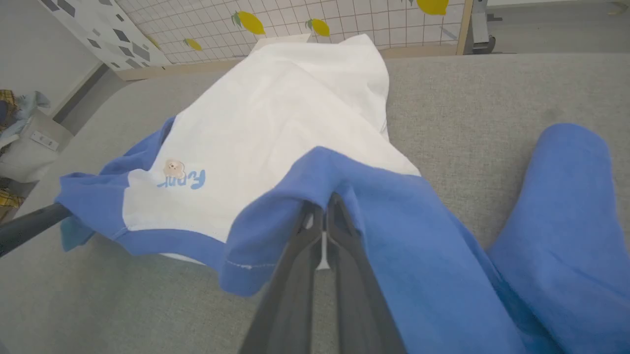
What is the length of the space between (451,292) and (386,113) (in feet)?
0.598

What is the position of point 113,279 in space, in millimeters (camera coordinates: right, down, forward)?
(-218, 113, 255)

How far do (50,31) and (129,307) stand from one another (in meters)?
2.111

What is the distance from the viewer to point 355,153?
211 millimetres

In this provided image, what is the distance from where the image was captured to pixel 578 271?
0.126 m

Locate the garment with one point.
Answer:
[275, 122]

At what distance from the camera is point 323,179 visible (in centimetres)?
11.1

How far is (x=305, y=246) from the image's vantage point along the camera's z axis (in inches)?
3.09

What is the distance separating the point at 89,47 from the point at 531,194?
1905 mm

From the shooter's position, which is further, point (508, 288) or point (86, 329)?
point (86, 329)

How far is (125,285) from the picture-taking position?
24.6cm

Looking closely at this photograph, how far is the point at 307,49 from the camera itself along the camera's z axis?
302 millimetres

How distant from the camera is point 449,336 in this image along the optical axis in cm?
12.5

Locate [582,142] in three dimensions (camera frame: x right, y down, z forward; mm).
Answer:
(184, -23, 159)

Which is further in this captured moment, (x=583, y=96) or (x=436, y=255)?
(x=583, y=96)

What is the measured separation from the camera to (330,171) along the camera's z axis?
11.9 centimetres

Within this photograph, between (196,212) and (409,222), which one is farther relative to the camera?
(196,212)

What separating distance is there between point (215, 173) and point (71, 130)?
1.799 metres
